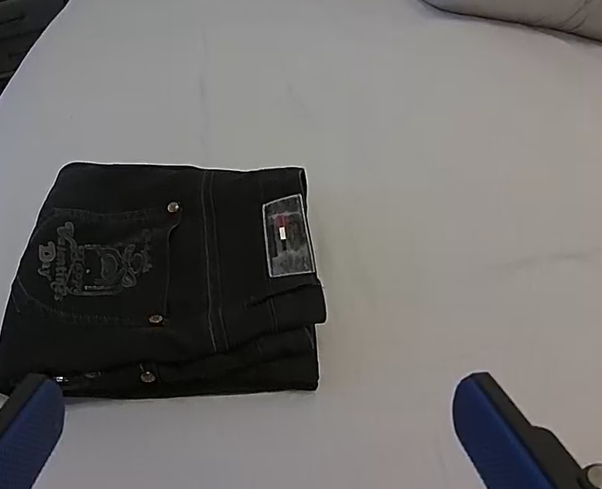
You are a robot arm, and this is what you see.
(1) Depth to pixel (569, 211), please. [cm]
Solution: 45.8 cm.
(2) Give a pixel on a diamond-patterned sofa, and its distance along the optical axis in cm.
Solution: Not in this picture.
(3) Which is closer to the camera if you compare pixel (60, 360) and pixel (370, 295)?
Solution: Pixel (60, 360).
